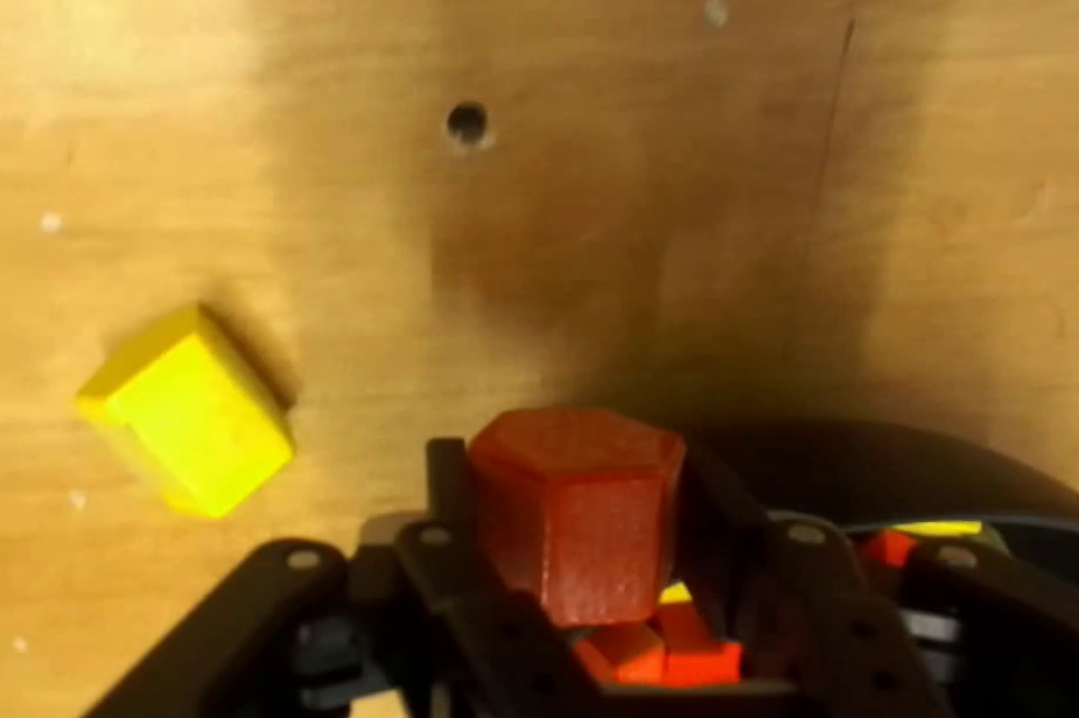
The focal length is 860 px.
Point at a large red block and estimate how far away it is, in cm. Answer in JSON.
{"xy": [575, 464], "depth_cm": 15.1}
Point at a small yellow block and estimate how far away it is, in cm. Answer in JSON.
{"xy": [175, 400], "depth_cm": 19.4}
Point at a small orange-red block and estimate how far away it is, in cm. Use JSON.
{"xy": [622, 654], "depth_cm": 22.8}
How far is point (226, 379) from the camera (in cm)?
19.9
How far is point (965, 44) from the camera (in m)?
0.18
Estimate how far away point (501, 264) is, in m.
0.21
